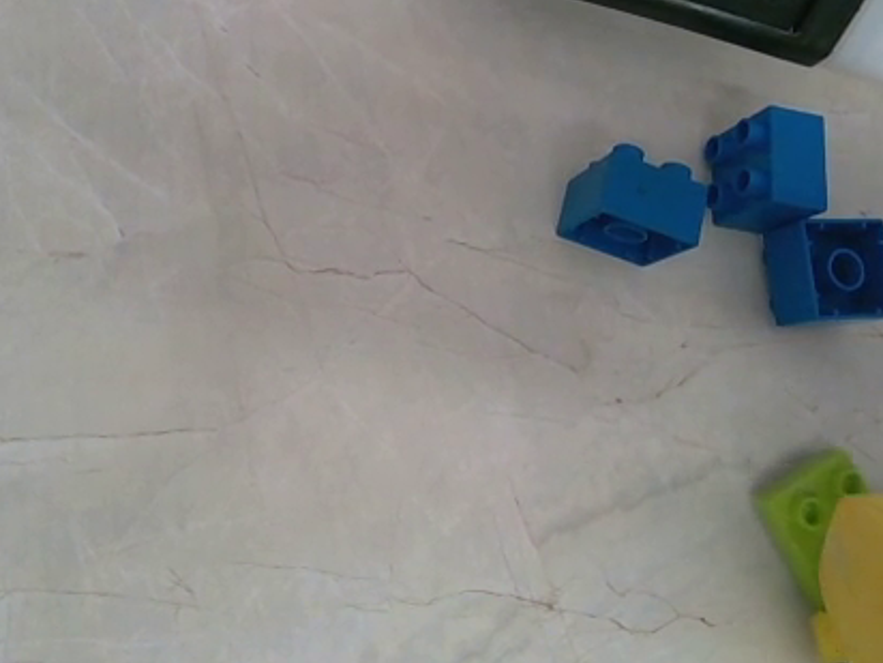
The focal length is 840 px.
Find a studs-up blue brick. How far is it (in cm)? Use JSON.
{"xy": [633, 211], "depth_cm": 23.7}
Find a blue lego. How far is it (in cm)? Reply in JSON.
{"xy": [766, 159], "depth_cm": 25.5}
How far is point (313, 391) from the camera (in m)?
0.235
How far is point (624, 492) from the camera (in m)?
0.249
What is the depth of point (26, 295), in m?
0.224
